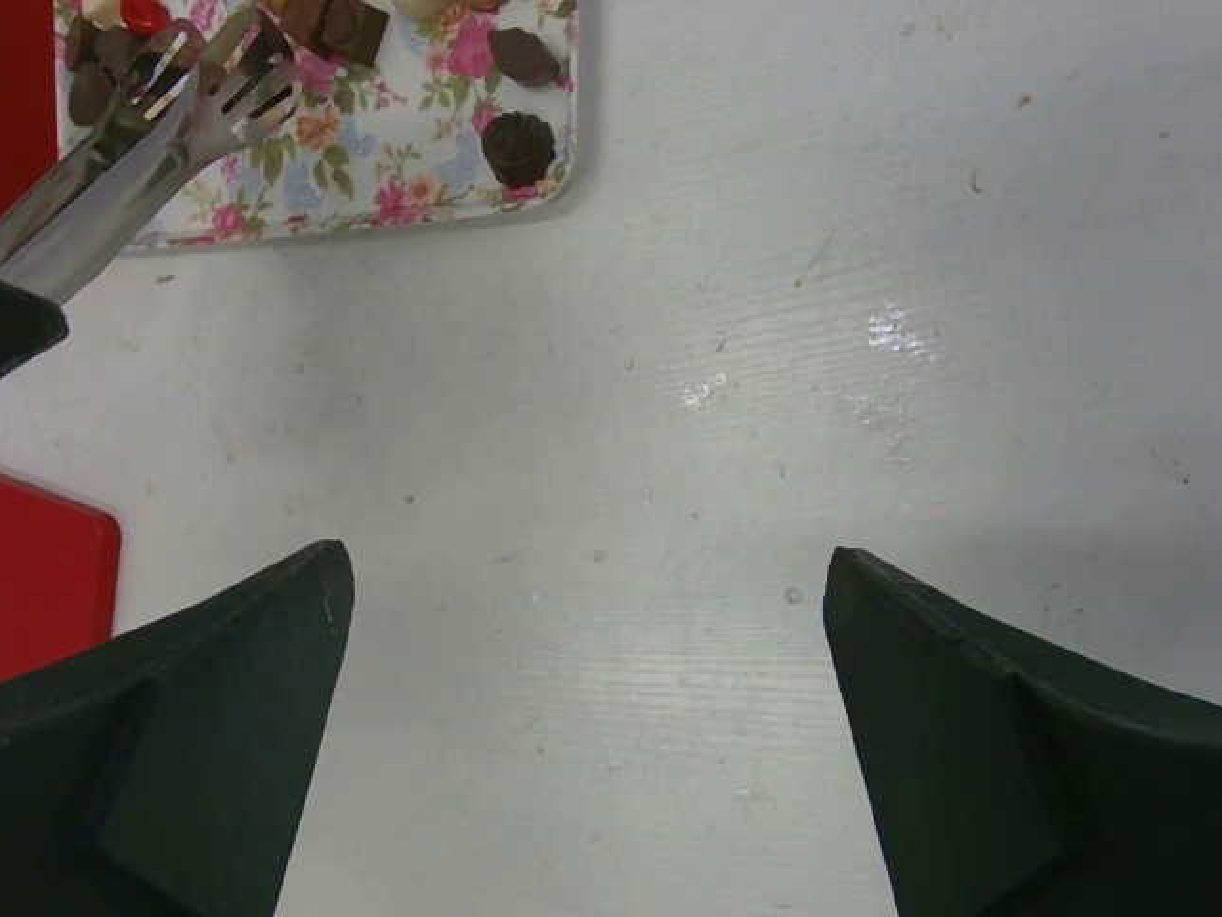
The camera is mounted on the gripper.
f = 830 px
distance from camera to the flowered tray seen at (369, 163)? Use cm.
approximately 36.7 centimetres
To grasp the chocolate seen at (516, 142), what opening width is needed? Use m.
approximately 0.028 metres
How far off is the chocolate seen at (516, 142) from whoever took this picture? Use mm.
approximately 326 millimetres
